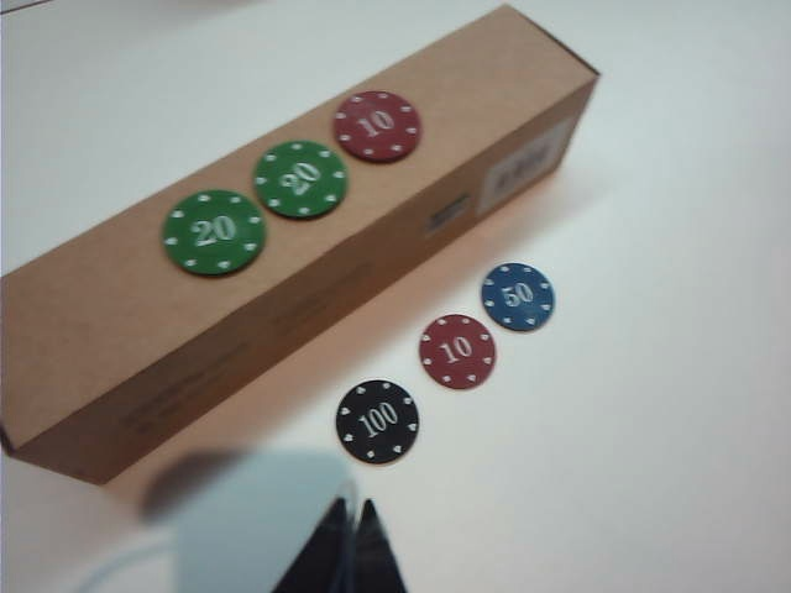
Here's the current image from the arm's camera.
Out of the rectangular box and the blue chip, which one is the farther away? That would be the blue chip.
need width of the blue chip 3.9 cm, roughly.
